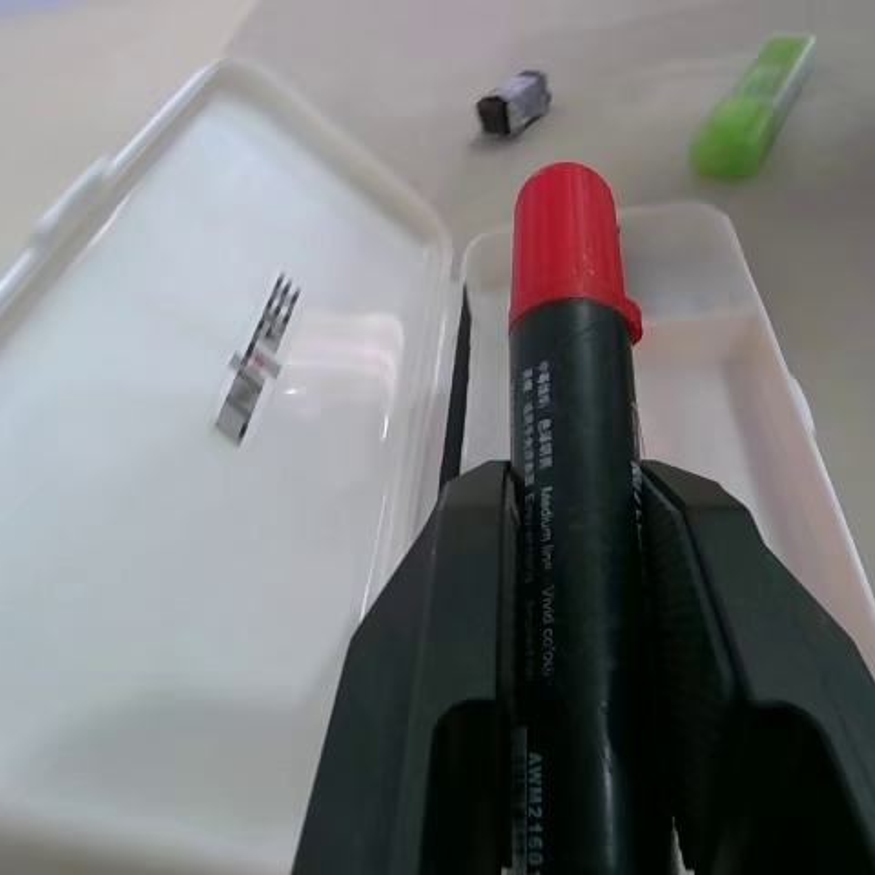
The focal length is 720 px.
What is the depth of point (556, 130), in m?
0.32
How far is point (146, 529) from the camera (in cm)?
12.0
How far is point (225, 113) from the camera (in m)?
0.19
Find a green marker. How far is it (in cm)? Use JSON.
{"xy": [733, 141], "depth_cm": 26.9}
